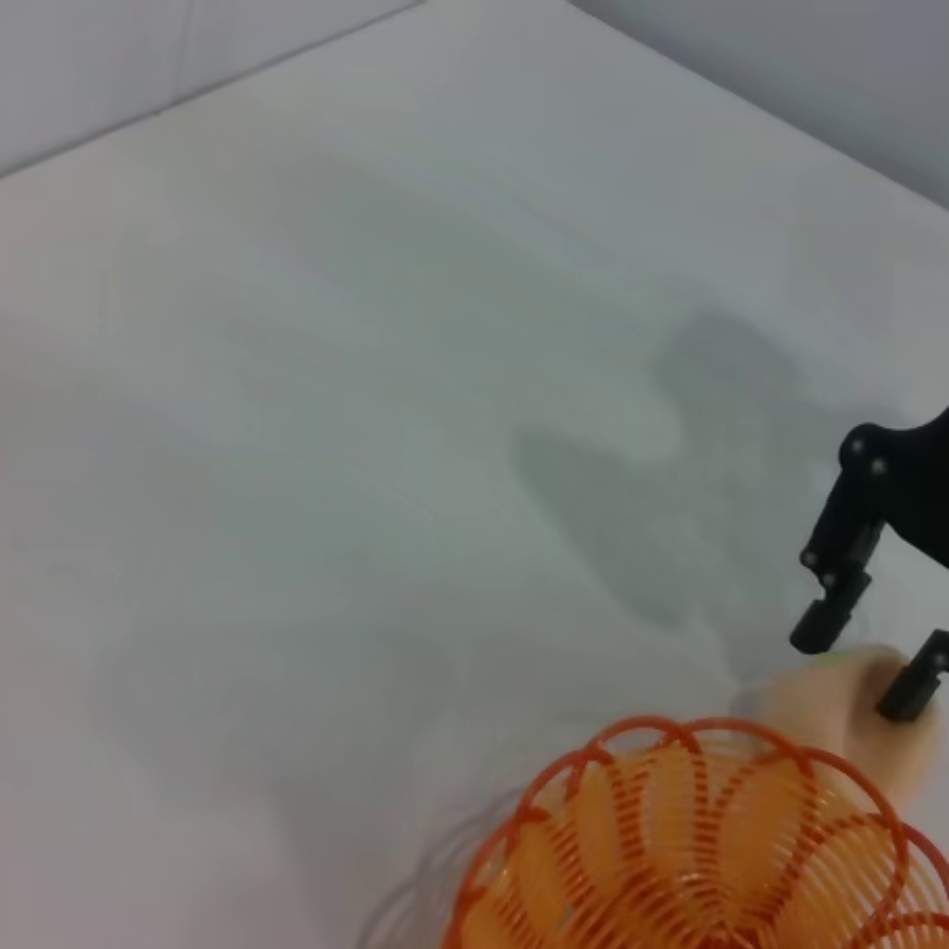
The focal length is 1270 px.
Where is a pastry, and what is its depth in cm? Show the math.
Location: (832, 701)
Opposite edges: (799, 667), (935, 753)
Apparent span = √((935 − 799)² + (753 − 667)²) = 161 px
Actual span ≈ 5.4 cm
Distance = focal length × actual span ÷ apparent span = 1270 × 5.4 ÷ 161 = 42.6 cm
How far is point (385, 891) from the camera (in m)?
0.353
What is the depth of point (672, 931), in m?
0.343
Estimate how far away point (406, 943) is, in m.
0.345
